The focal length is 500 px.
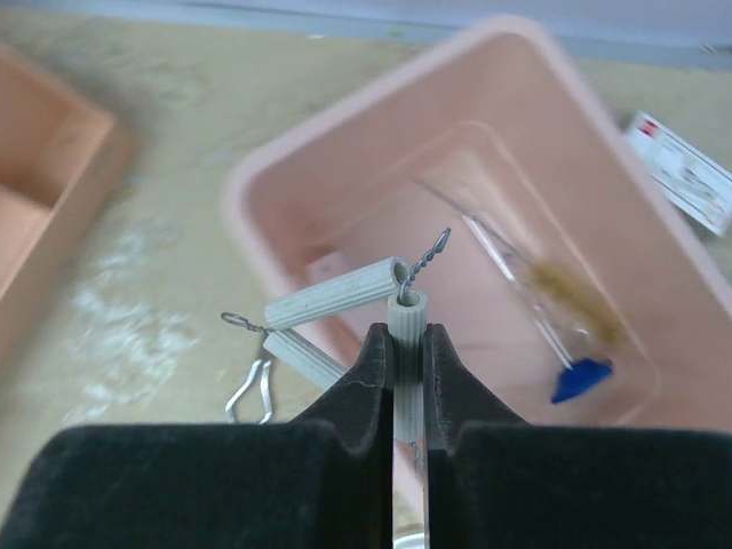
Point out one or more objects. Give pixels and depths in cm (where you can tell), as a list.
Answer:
- white card [685,172]: 38.4 cm
- wire triangle [335,294]
- pink tub [379,149]: 33.7 cm

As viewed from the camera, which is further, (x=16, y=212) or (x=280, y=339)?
(x=16, y=212)

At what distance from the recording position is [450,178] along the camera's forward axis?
415 mm

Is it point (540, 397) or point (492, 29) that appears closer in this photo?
point (492, 29)

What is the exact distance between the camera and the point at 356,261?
0.406 metres

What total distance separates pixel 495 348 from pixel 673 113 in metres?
0.274

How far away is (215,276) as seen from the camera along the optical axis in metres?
0.410

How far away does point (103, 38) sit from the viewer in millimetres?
440

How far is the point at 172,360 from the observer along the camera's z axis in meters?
0.400

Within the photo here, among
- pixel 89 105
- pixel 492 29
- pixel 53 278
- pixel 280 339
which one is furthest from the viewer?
pixel 53 278

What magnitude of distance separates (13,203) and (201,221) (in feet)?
0.428

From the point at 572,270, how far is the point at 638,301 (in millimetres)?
59

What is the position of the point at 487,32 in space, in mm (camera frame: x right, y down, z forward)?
(70, -139, 281)

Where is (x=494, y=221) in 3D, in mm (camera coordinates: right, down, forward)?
(108, -44, 407)

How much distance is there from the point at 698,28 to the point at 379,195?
0.334 meters

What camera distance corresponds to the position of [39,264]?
384 millimetres

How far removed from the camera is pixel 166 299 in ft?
1.336

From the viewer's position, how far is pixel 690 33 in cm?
43.2
